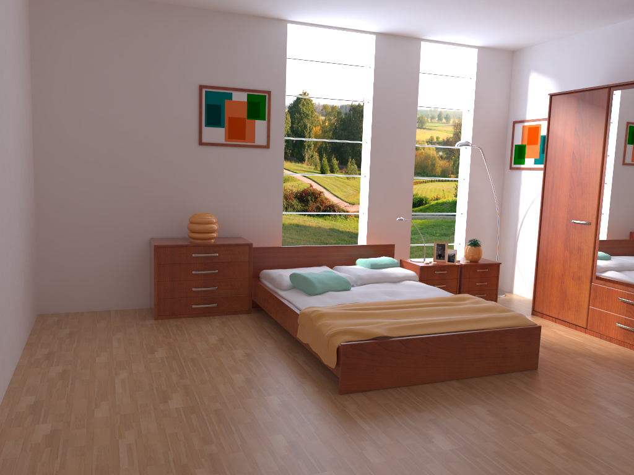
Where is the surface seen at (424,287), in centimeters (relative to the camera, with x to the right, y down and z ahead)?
(89, 42, 457)

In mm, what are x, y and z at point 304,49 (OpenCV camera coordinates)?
(-166, -2470, 7195)

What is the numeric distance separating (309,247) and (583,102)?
2.60 m

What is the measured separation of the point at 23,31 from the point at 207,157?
166 centimetres

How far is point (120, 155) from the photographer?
4596mm

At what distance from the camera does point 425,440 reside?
2.61 m

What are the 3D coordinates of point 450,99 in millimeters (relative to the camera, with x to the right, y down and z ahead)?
(1848, -1908, 7604)

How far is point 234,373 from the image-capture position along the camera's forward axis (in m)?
3.38

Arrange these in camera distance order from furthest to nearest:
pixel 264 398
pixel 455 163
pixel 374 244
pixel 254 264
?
pixel 455 163
pixel 374 244
pixel 254 264
pixel 264 398

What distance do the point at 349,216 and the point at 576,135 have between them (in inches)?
141

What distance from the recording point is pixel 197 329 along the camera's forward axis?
13.9 feet

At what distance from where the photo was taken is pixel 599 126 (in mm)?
4345

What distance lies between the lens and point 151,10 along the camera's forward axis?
4.54 meters

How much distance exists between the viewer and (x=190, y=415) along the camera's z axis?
9.16 feet

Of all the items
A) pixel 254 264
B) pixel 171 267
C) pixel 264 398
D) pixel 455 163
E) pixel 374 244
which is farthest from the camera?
pixel 455 163

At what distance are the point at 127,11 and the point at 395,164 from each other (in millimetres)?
2808

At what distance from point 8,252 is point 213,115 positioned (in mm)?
2203

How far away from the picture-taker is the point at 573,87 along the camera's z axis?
5.16 meters

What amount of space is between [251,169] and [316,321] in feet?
6.58

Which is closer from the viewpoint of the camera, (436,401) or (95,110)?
(436,401)

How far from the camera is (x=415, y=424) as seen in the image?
2771mm

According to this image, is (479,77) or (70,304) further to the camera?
(479,77)

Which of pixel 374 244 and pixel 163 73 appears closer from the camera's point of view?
pixel 163 73
